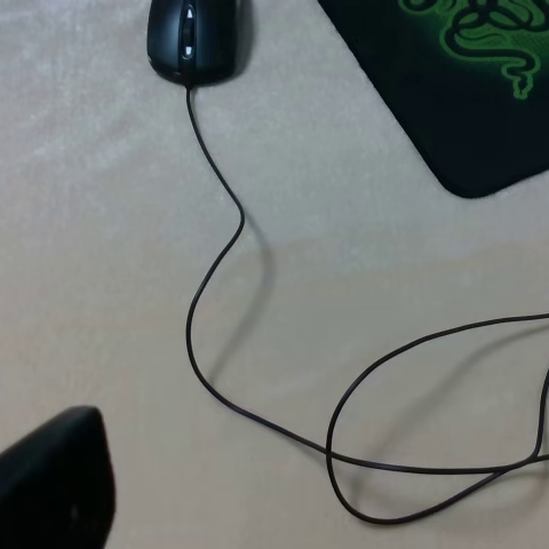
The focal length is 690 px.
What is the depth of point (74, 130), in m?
0.442
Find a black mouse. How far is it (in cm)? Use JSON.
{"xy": [191, 33], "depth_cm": 45.5}
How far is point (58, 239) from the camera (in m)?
0.400
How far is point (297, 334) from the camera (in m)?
0.371
